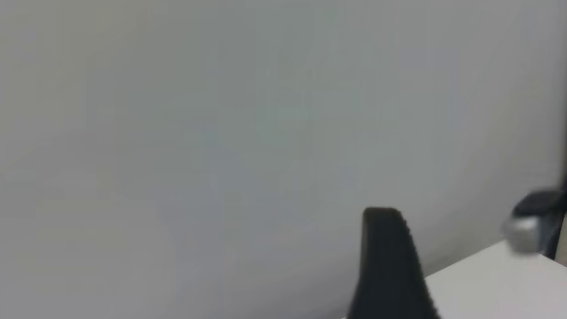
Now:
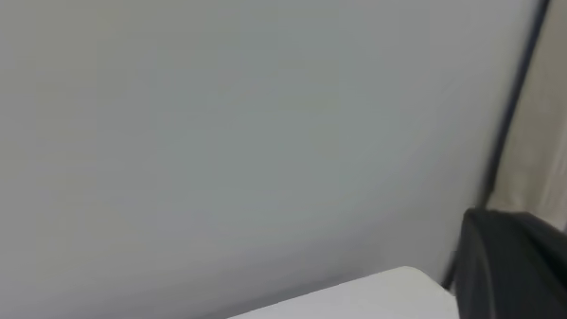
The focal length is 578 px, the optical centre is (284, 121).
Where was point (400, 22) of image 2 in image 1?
[435, 2]
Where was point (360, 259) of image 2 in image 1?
[446, 247]
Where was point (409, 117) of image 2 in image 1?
[466, 95]
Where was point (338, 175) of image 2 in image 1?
[404, 167]
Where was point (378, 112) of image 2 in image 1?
[431, 96]
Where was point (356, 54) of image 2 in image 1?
[396, 44]
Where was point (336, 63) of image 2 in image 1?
[377, 58]
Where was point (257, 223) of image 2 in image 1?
[333, 230]
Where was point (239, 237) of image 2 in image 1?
[317, 246]
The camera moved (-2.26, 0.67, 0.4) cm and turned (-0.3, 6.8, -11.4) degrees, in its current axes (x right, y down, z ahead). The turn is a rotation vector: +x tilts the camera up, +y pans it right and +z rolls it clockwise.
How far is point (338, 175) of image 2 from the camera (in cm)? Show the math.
Match in image 1: (404, 167)
Lens distortion: small
Corrected for the turn = (404, 167) rotated by (0.3, -6.8, 11.4) degrees = (323, 179)
Disparity in x = 323 - 338 = -15 px
Pixels from centre = 323 - 284 = 39 px
Depth = (focal length * move right - pixels from centre * move ahead) / disparity = (578 * (-2.26) - 39 * 0.4) / (-15) = (-1306.28 - 15.6) / (-15) = -1321.88 / (-15) = 88.1 cm
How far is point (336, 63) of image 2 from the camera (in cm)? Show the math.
Match in image 1: (377, 58)
Lens distortion: small
Corrected for the turn = (377, 58) rotated by (0.3, -6.8, 11.4) degrees = (319, 68)
Disparity in x = 319 - 336 = -17 px
Pixels from centre = 319 - 284 = 35 px
Depth = (focal length * move right - pixels from centre * move ahead) / disparity = (578 * (-2.26) - 35 * 0.4) / (-17) = (-1306.28 - 14) / (-17) = -1320.28 / (-17) = 77.7 cm
